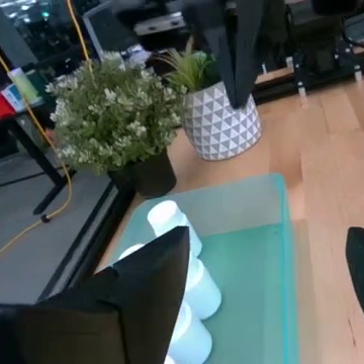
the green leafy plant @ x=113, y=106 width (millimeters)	173
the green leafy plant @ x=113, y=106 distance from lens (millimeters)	411
